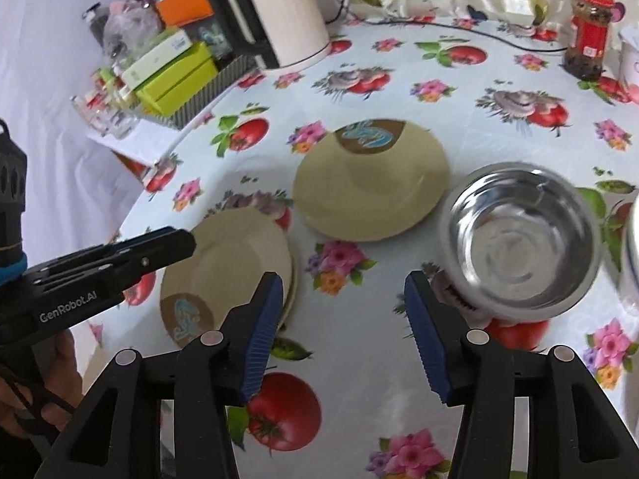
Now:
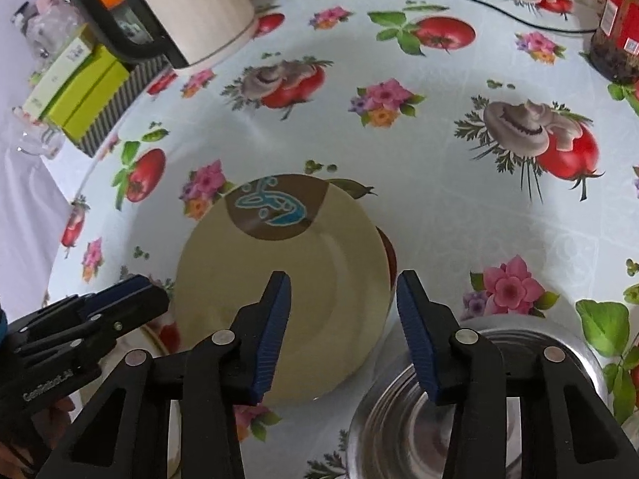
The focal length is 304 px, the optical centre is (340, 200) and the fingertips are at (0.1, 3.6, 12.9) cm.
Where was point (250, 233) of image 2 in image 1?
[352, 151]
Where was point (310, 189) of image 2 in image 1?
[394, 125]
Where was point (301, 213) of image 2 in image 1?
[388, 138]
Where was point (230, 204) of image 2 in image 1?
[338, 136]
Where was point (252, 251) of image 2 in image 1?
[354, 161]
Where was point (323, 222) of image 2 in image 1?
[403, 141]
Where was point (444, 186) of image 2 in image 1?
[472, 128]
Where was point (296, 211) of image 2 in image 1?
[384, 137]
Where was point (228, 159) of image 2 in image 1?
[325, 121]
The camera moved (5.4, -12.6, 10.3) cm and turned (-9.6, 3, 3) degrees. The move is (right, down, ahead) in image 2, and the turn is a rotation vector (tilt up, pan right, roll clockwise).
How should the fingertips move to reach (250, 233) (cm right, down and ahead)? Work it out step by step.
In image 1: (352, 151)
Lens distortion: small
Without the rotation = (352, 151) rotated by (9.6, -3, -3) degrees = (332, 97)
Parallax in y = 97 − 233 = -136 px
Pixels from centre = 97 − 200 = -103 px
Depth = (focal length × move down − pixels from centre × move ahead) ÷ parallax = (304 × (-12.6) − (-103) × 10.3) ÷ (-136) = (-3830.4 − (-1060.9)) ÷ (-136) = -2769.5 ÷ (-136) = 20.4 cm
Right of the camera ≈ -6.3 cm
Down from the camera ≈ 2.3 cm
From the fingertips = (right, down, depth) − fingertips = (-6.3, 2.3, 20.4) − (0.1, 3.6, 12.9) = (-6.4, -1.3, 7.5) cm
Would the fingertips close on that exact spot? no
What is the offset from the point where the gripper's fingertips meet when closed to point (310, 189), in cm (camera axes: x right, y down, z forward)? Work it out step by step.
In image 1: (394, 125)
Lens distortion: small
Without the rotation = (394, 125) rotated by (9.6, -3, -3) degrees = (375, 66)
Parallax in y = 66 − 189 = -123 px
Pixels from centre = 66 − 200 = -134 px
Depth = (focal length × move down − pixels from centre × move ahead) ÷ parallax = (304 × (-12.6) − (-134) × 10.3) ÷ (-123) = (-3830.4 − (-1380.2)) ÷ (-123) = -2450.2 ÷ (-123) = 19.9 cm
Right of the camera = (x − centre x) × depth ÷ focal length = (310 − 340) × 19.9 ÷ 304 = -2.0 cm
Down from the camera = (y − centre y) × depth ÷ focal length = (189 − 200) × 19.9 ÷ 304 = -0.7 cm
From the fingertips = (right, down, depth) − fingertips = (-2.0, -0.7, 19.9) − (0.1, 3.6, 12.9) = (-2.1, -4.3, 7.0) cm
Would the fingertips close on that exact spot? no
